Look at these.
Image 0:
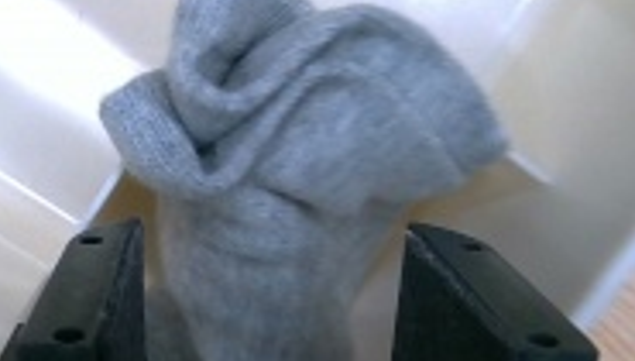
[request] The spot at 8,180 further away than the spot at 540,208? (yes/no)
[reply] yes
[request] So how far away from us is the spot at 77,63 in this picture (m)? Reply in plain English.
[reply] I'd estimate 0.155 meters.
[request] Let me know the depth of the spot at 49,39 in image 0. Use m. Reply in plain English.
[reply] Its depth is about 0.154 meters.
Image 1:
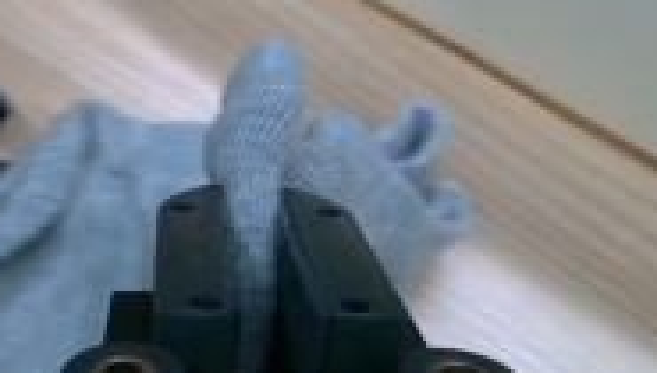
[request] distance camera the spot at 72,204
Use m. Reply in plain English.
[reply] Somewhere near 0.139 meters.
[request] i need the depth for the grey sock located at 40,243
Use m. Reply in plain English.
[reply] Around 0.134 meters.
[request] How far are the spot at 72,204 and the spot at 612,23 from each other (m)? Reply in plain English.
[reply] Roughly 0.112 meters in a straight line.
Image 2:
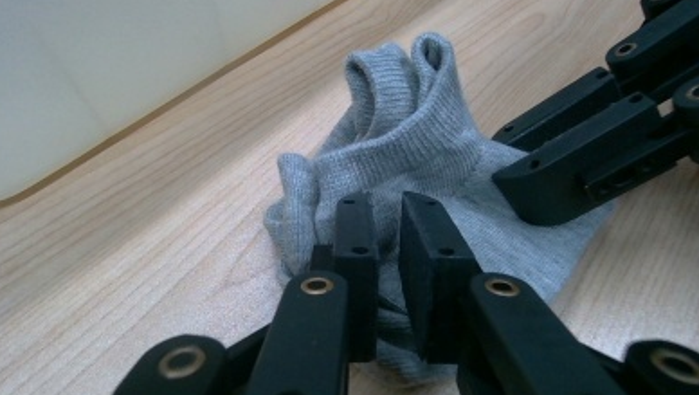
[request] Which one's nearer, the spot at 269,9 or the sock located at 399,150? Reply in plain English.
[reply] the sock located at 399,150
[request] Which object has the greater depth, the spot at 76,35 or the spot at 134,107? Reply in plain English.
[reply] I'd go with the spot at 134,107.
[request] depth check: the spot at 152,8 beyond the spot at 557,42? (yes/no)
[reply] no
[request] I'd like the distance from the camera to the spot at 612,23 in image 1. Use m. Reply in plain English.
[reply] Roughly 0.168 meters from the viewpoint.
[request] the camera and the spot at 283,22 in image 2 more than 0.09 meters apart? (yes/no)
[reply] yes
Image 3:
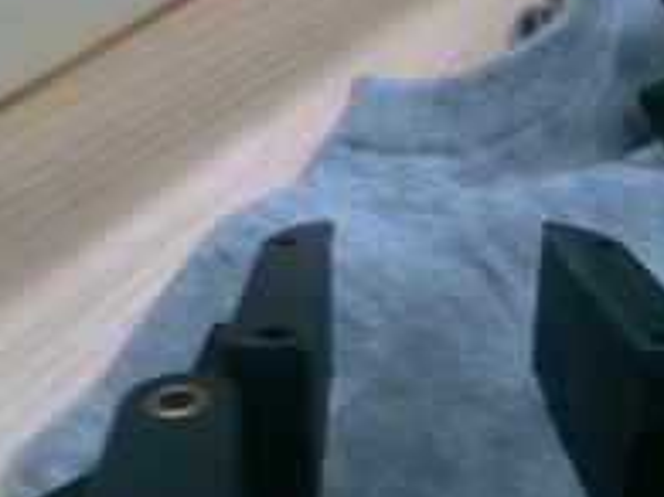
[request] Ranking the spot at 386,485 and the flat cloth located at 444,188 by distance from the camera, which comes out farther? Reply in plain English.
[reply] The flat cloth located at 444,188 is further.
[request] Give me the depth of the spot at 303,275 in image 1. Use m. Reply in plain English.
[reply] The depth is 0.083 meters.
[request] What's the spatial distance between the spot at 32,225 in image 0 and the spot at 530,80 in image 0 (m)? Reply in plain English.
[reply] My estimate is 0.104 meters.
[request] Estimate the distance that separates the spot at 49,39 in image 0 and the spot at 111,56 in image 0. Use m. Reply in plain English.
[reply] It's about 0.013 meters.
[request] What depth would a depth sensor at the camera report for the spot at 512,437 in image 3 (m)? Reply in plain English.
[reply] It's roughly 0.098 meters from the lens.
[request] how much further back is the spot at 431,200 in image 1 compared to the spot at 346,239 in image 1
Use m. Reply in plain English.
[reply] It's 0.085 meters farther away.
